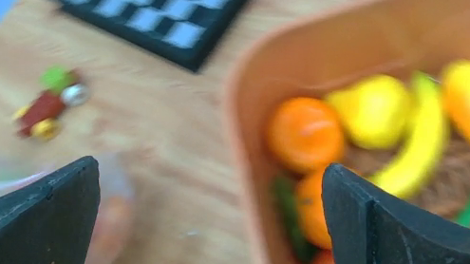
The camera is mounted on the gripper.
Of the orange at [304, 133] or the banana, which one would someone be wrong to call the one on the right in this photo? the orange
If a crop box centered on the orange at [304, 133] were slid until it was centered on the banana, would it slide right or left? right
